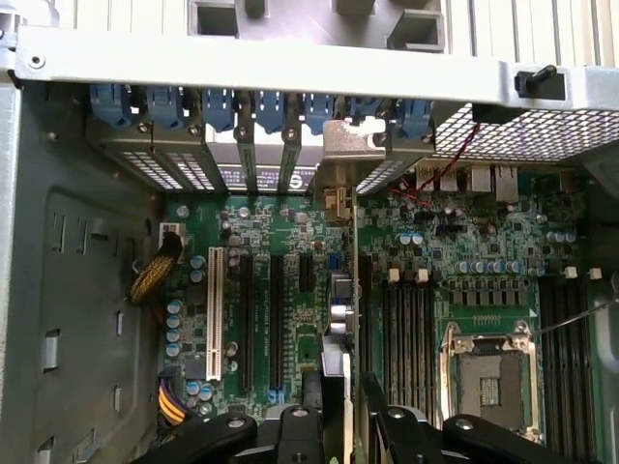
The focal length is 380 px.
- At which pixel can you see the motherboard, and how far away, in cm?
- (464, 261), 27.8 cm
